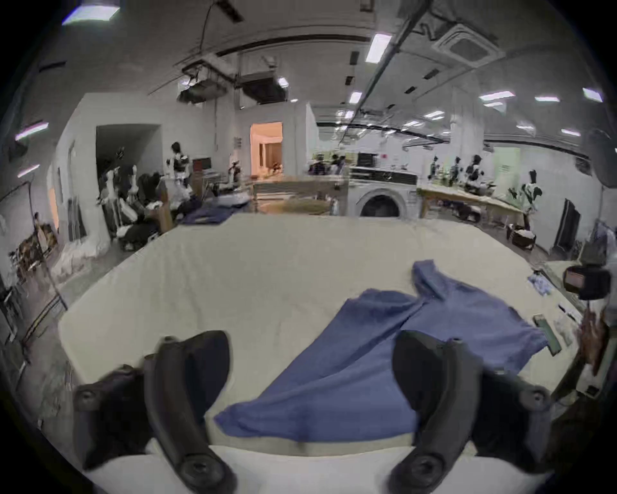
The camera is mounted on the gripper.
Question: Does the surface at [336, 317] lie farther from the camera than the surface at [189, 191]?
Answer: No.

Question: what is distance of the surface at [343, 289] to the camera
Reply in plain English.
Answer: The distance between the lens and the surface at [343, 289] is 44.8 cm.

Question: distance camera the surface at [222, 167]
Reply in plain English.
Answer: The surface at [222, 167] appears at a camera distance of 520.2 cm.

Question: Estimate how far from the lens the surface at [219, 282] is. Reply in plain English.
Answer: The camera depth at the surface at [219, 282] is 45.7 cm.

